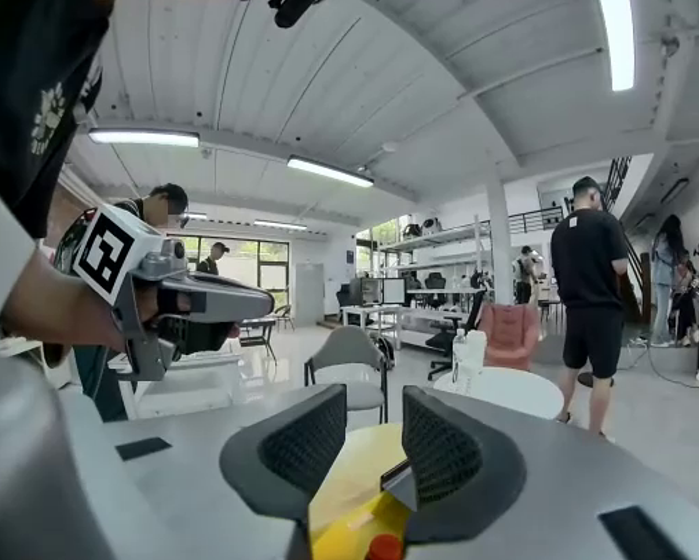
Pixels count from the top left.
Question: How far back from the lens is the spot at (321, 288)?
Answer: 605.8 centimetres.

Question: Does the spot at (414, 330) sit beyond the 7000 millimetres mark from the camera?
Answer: No.

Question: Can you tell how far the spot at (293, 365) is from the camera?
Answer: 308.0 centimetres.

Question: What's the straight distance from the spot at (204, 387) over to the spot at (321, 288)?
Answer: 516.0 centimetres.

